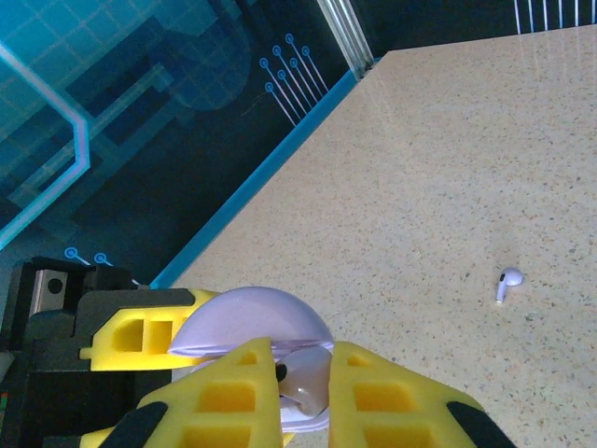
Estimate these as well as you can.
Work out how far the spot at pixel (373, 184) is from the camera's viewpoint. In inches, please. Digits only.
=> 19.6
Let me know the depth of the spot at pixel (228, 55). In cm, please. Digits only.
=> 63.8
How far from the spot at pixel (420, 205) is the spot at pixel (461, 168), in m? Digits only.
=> 0.068
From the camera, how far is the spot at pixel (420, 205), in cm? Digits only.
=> 43.0
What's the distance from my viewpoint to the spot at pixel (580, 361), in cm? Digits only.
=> 25.7
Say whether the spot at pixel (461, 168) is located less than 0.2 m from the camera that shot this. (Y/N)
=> N
